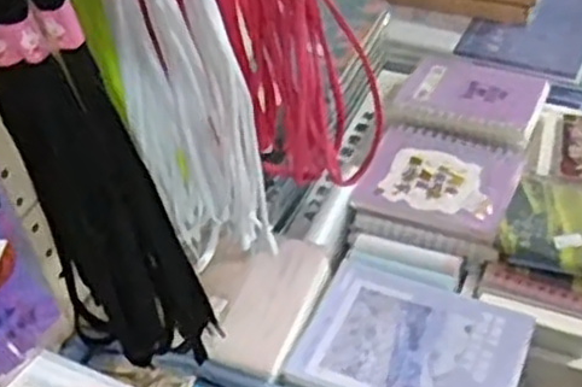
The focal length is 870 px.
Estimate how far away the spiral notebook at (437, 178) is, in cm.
68.2
